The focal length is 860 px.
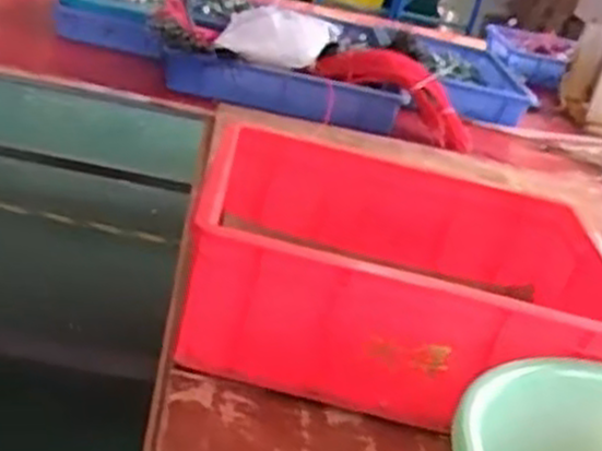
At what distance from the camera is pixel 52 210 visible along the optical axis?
239.4cm

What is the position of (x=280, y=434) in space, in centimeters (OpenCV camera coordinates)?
(-1.7, 17.2, 71.1)

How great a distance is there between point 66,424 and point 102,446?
0.272 ft

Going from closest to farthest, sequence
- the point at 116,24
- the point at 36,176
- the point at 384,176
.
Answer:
the point at 384,176
the point at 116,24
the point at 36,176

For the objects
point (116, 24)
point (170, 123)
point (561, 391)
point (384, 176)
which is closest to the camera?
point (561, 391)

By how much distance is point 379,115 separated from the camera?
4.734ft

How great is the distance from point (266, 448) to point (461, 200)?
0.372 m

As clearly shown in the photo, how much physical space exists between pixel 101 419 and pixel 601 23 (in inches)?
51.65

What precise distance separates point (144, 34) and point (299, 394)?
91.4cm

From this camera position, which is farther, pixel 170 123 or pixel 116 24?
pixel 170 123

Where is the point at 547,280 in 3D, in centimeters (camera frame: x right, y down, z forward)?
(25.6, 5.7, 93.7)

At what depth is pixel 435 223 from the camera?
938 millimetres

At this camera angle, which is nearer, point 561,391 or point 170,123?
point 561,391

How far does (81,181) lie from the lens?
2.481 meters

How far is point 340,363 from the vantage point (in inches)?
29.46

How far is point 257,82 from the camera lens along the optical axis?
54.26 inches

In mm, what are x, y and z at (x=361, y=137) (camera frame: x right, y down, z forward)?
(97, -145, 1445)

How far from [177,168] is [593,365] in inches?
85.93

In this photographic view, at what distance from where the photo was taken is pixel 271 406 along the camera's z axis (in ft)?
2.432

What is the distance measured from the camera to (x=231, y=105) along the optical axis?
1417 mm

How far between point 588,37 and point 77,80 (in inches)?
44.44

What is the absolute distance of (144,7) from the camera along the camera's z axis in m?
1.600

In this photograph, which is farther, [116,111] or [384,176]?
[116,111]
